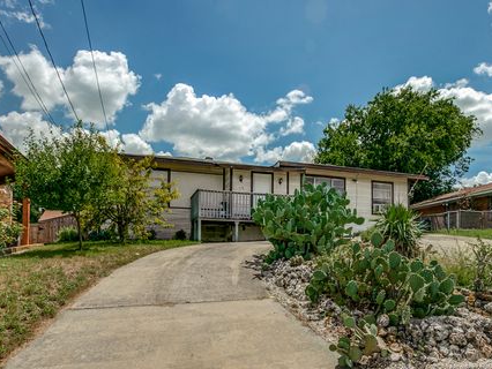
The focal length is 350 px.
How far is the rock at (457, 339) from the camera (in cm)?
387.7
